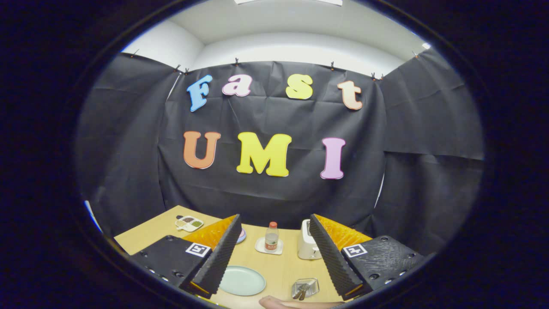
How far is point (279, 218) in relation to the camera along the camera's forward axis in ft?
2.857

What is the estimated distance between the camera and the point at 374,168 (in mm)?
789

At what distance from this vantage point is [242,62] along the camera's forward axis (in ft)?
2.877

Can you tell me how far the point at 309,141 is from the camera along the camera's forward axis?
86.5 centimetres

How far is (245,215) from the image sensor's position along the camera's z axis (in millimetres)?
887

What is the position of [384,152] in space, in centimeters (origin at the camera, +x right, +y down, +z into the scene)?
(75.5, -3.8, 77.5)

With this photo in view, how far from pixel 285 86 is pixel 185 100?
87.5cm

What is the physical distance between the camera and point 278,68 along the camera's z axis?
2.834 feet

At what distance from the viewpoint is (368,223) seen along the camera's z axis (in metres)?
0.761

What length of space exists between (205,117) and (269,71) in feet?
2.101

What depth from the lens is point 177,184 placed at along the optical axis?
0.879m

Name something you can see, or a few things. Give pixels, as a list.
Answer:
- wooden table (279, 268)
- plate (242, 280)

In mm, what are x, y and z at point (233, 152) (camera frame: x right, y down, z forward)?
(-300, -35, 900)

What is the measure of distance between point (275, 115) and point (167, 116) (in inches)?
38.68

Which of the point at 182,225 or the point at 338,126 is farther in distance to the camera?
the point at 338,126

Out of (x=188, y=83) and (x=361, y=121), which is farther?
(x=188, y=83)

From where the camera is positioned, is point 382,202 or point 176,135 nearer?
point 382,202

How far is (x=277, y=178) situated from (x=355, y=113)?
76.5 centimetres
